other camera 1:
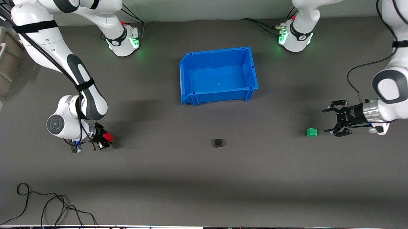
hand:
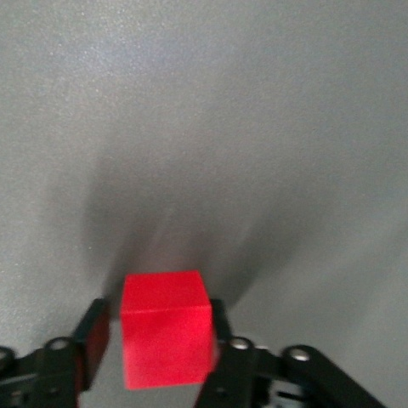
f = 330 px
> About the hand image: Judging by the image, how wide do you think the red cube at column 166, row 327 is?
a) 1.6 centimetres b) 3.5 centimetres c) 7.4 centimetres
b)
